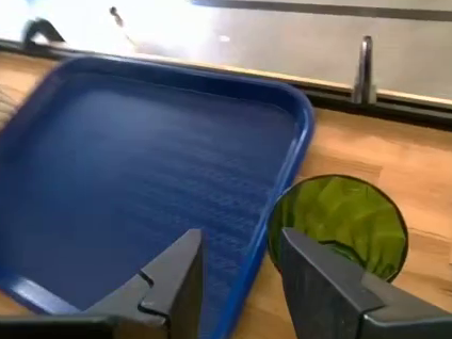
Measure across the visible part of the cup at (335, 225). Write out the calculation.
Actual span ~ 9.0 cm
Edges: (271, 219), (407, 232)
Apparent span = sqrt((407 - 271)**2 + (232 - 219)**2) = 137 px
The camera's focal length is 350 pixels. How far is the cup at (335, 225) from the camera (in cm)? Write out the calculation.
Depth = focal length * actual span / apparent span = 350 * 9.0 / 137 = 23.0 cm
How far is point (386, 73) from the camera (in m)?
1.480
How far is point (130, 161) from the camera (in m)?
0.457
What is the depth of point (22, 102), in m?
0.549
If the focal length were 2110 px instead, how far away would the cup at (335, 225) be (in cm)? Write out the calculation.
Depth = focal length * actual span / apparent span = 2110 * 9.0 / 137 = 138.6 cm
